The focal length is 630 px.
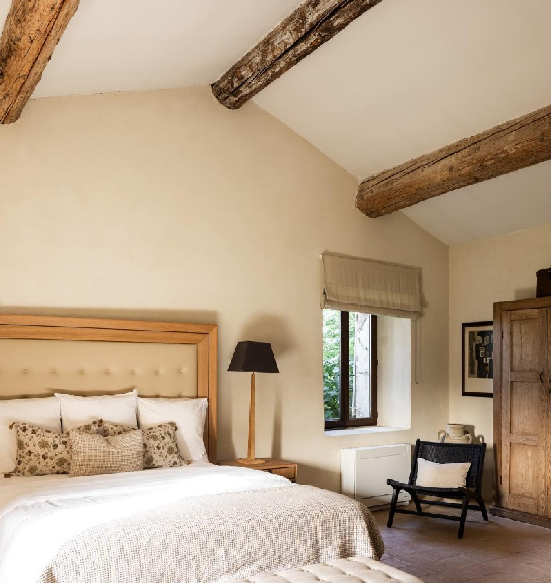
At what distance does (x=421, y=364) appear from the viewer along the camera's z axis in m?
5.83

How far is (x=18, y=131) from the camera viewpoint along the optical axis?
3994mm

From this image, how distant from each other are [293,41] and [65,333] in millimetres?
2314

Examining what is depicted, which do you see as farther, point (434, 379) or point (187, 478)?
point (434, 379)

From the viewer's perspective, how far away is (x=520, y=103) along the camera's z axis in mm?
4062

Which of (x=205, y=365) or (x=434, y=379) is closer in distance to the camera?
(x=205, y=365)

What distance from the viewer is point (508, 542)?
4391mm

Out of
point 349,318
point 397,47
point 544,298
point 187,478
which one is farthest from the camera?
point 349,318

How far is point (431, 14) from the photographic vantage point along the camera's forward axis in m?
3.63

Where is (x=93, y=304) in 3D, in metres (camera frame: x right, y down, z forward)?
(-1.21, 0.08, 4.19)

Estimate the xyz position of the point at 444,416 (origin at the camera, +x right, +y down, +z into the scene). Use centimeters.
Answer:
(160, 118, 596)

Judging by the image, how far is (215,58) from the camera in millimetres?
4281

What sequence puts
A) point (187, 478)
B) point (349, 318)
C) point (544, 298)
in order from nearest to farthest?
1. point (187, 478)
2. point (544, 298)
3. point (349, 318)

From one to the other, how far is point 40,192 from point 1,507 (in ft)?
6.71

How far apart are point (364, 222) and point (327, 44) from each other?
5.94ft

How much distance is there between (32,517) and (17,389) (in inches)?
57.1

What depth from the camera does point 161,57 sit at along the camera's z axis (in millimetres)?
3982

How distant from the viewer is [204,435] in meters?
4.45

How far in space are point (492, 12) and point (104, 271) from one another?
112 inches

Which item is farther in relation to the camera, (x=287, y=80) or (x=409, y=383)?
(x=409, y=383)

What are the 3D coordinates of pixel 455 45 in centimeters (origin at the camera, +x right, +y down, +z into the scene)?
(109, -149, 381)

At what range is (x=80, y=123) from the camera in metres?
4.22

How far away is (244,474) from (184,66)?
2.69 m
